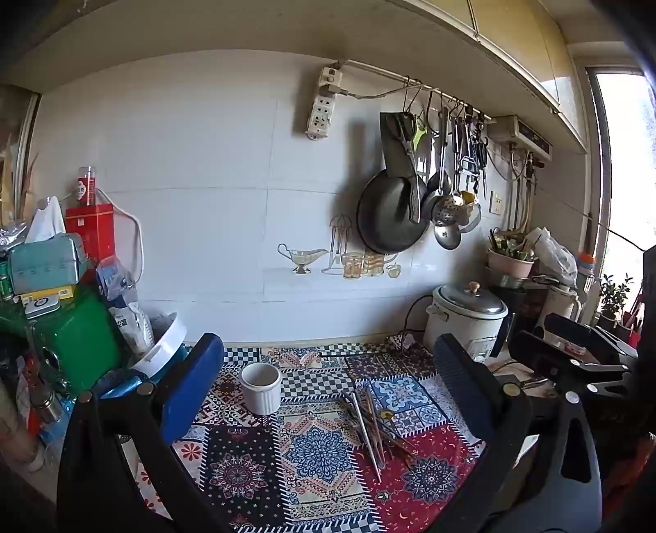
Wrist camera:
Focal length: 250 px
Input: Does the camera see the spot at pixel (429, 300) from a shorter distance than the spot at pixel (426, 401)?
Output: no
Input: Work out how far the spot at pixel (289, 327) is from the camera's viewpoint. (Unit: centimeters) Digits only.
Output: 69.7
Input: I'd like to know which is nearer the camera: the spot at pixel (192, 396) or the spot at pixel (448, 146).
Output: spot at pixel (192, 396)
